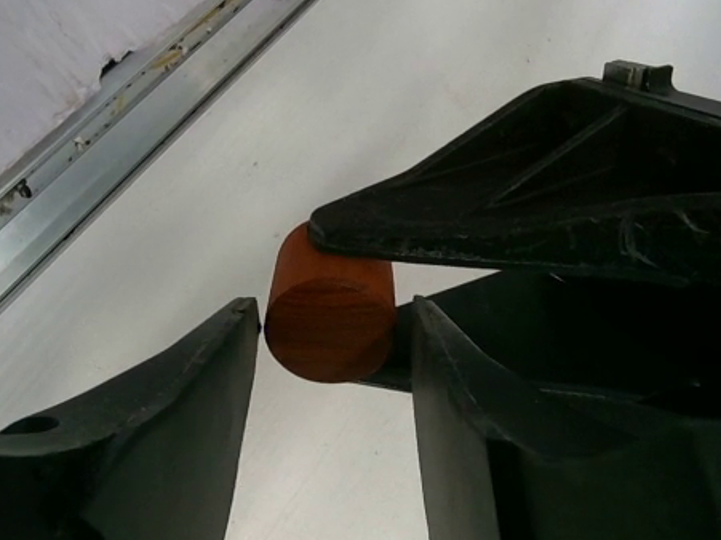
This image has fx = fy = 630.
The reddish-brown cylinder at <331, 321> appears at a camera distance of 0.14 meters.
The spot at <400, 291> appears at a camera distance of 0.37 meters.
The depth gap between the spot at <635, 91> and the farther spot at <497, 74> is 0.28 meters.
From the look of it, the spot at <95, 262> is 0.27 meters from the camera.
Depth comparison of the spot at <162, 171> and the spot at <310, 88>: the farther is the spot at <310, 88>.
